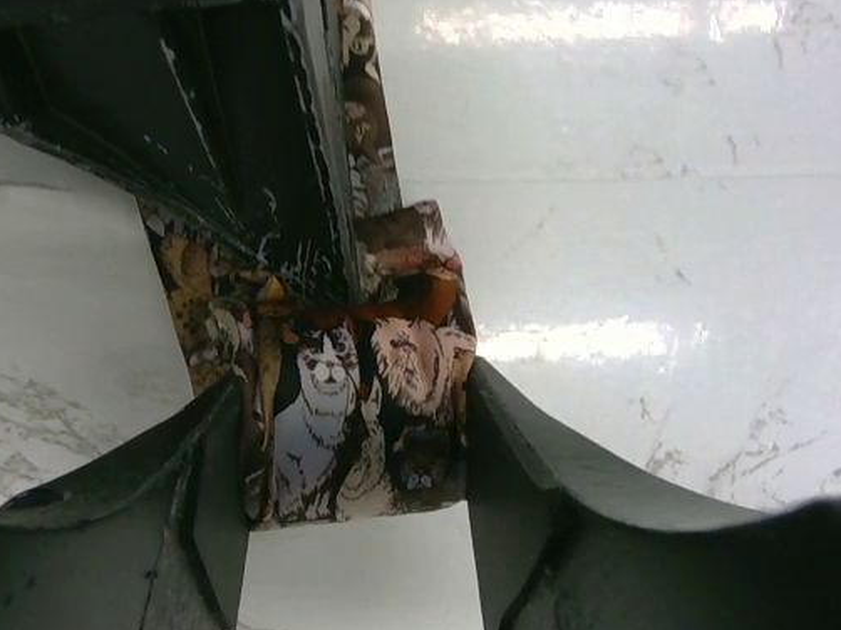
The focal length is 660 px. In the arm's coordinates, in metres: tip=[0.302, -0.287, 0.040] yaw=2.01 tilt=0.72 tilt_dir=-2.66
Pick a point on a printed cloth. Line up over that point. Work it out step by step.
Printed cloth: pixel (352, 389)
Where the gripper would land: (360, 373)
Gap right in the image ~ -0.001 m
Gap up in the image ~ 0.000 m
Image right, in the arm's axes = (cos(yaw), sin(yaw)) = (cos(2.01), sin(2.01)) = (-0.425, 0.905)
Image up, in the arm's axes = (-sin(yaw), cos(yaw)) = (-0.905, -0.425)
Move = gap right * image right + gap up * image up = -0.001 * (-0.425, 0.905) + 0.000 * (-0.905, -0.425) = (0.000, -0.001) m
Goal = tip + move = (0.302, -0.287) + (0.000, -0.001) = (0.302, -0.288) m
Distance to move = sqrt(0.000**2 + (-0.001)**2) = 0.001 m
Lined up to begin with (within 0.02 m)? 0.001 < 0.02, so yes
